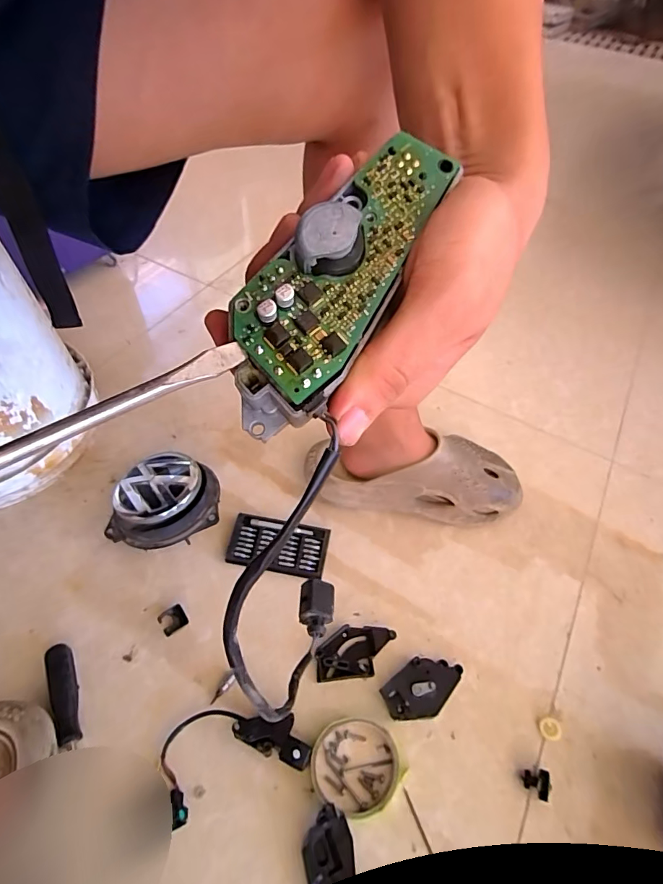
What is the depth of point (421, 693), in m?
0.475
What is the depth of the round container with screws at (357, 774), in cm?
43.9
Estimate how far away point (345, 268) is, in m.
0.138
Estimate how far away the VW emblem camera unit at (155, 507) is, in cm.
56.9
